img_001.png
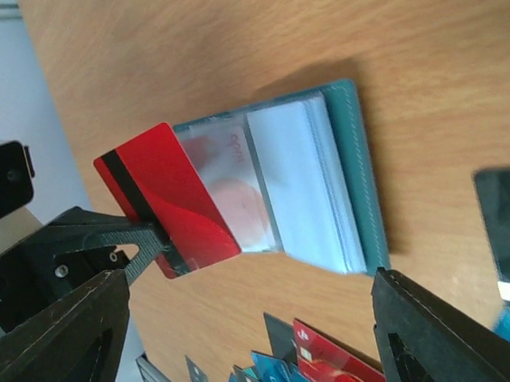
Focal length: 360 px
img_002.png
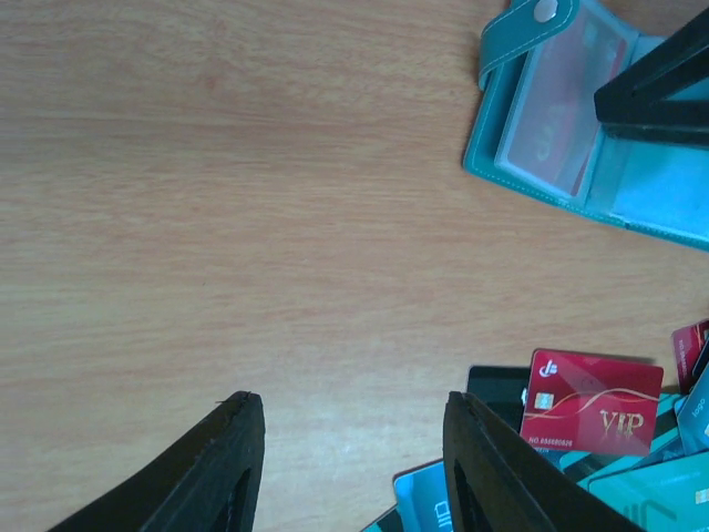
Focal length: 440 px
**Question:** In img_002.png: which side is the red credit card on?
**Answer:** Right.

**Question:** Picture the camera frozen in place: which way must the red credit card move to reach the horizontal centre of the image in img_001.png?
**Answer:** Right.

